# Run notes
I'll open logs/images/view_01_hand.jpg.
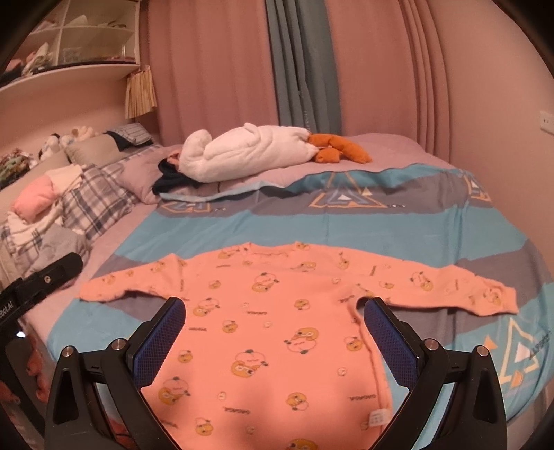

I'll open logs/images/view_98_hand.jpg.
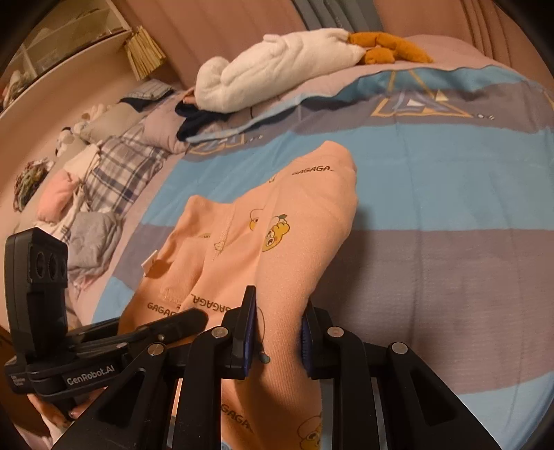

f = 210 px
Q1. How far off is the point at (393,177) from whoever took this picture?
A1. 25.2 centimeters

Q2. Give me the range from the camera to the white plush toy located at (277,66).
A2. 43.6 centimeters

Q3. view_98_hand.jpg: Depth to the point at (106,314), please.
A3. 34.7 centimeters

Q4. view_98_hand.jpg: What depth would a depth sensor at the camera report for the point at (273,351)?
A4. 8.3 centimeters

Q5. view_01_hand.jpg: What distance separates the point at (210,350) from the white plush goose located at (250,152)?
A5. 64.3 centimeters

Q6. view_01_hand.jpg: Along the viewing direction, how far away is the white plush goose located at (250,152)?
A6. 71.4 centimeters

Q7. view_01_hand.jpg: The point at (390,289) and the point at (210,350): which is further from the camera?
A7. the point at (390,289)

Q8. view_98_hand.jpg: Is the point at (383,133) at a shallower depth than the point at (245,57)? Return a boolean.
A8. true

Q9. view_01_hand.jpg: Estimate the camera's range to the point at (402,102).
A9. 105.5 centimeters

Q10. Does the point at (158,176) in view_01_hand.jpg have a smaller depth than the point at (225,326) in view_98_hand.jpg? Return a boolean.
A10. false

